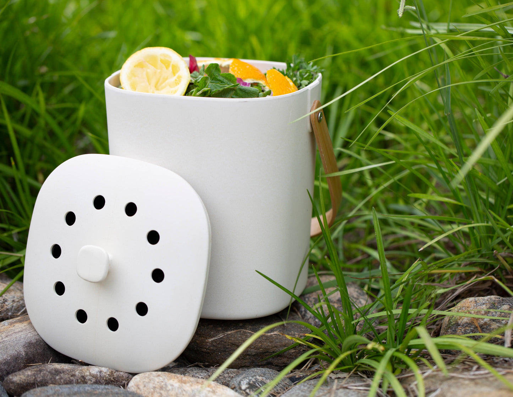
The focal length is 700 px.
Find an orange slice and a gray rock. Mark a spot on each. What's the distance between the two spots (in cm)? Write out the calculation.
Orange slice: pixel (247, 72), depth ≈ 62.2 cm
Gray rock: pixel (268, 343), depth ≈ 62.1 cm
Difference across the image ≈ 24.2 cm
Depth difference = 62.2 - 62.1 = 0.1 cm
Straight-line distance = sqrt(difference across the image^2 + depth difference^2) = sqrt(24.2^2 + 0.1^2) = 24.2 cm
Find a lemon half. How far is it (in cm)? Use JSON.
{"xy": [155, 72], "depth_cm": 62.3}
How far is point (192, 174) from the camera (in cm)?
58.5
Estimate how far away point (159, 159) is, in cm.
58.9
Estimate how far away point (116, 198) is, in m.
0.58
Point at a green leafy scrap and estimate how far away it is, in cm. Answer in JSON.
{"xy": [219, 85], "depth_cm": 59.3}
